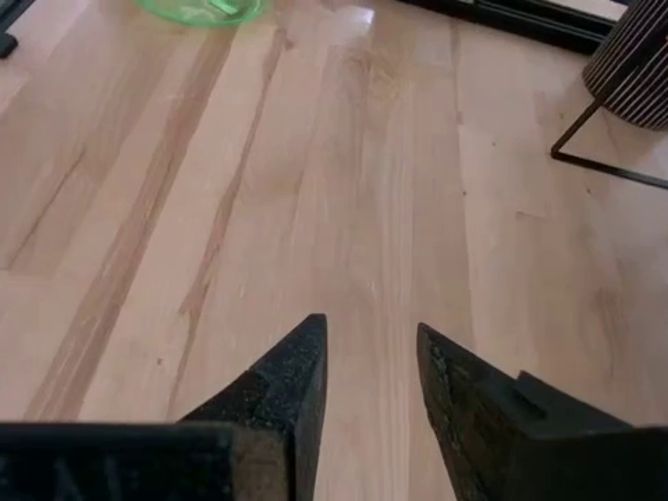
Would the spot at pixel (x=418, y=221) be farther from the viewpoint than the spot at pixel (x=514, y=153)? Return a boolean. -> false
is the spot at pixel (x=125, y=100) closer than 0.56 m to the camera
Return a boolean. -> true
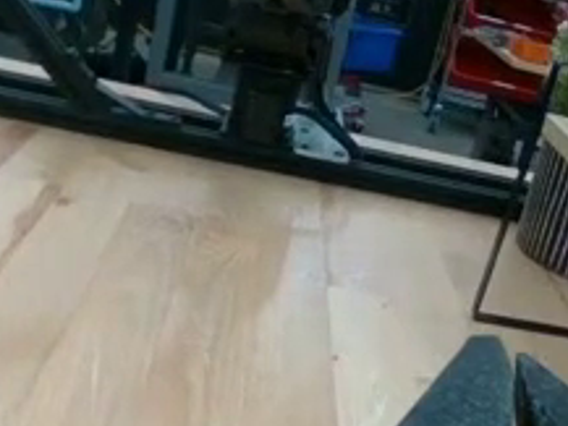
Would the spot at pixel (x=103, y=377) be farther from the viewpoint than the spot at pixel (x=461, y=35)? Return a boolean. -> false
is the spot at pixel (x=58, y=354) closer than 0.2 m to the camera
Return a boolean. -> false
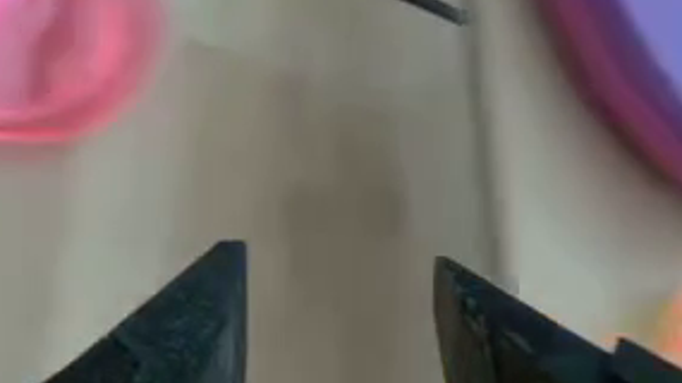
Would the spot at pixel (x=604, y=238) be farther from the viewpoint than the spot at pixel (x=281, y=73)? Return a boolean. -> false
is the spot at pixel (x=561, y=309) closer than 0.1 m to the camera
Return a boolean. -> false
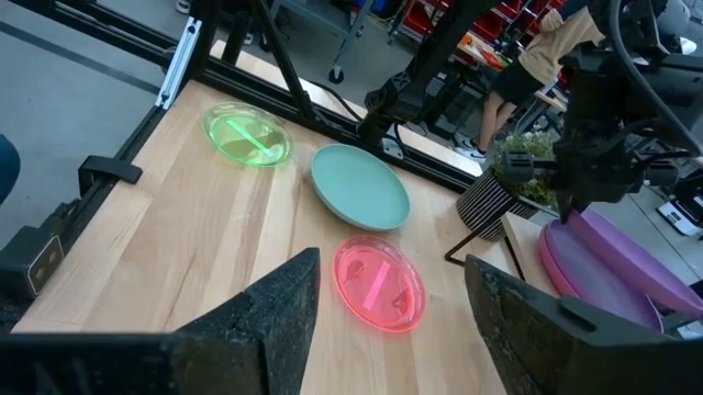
Would the spot at pixel (x=369, y=312) be farther from the viewpoint than the spot at pixel (x=278, y=167)? Return a boolean. -> false
is the spot at pixel (x=582, y=325) closer than 0.04 m to the camera
Return a boolean. -> false
